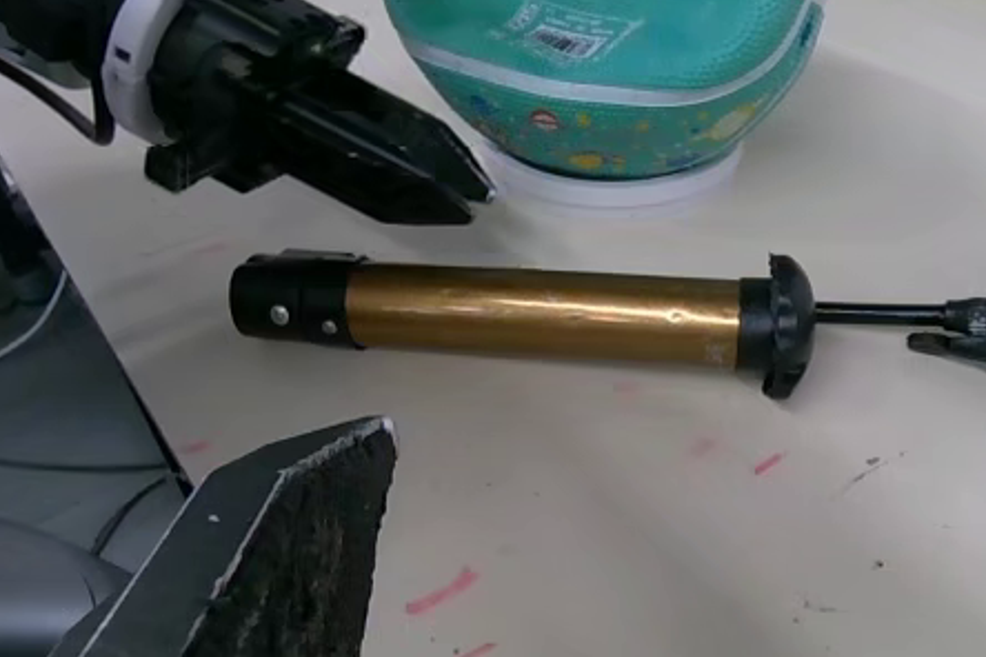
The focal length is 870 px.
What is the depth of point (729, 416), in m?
0.263
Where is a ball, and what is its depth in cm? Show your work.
Location: (609, 16)
Edges: (394, 21), (820, 21)
Size in pixels = 820 - 394 = 426 px
Real size ~ 16.1 cm
Distance = focal length * real size / size in pixels = 870 * 16.1 / 426 = 32.9 cm
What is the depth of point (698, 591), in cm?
22.3
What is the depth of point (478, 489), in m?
0.249
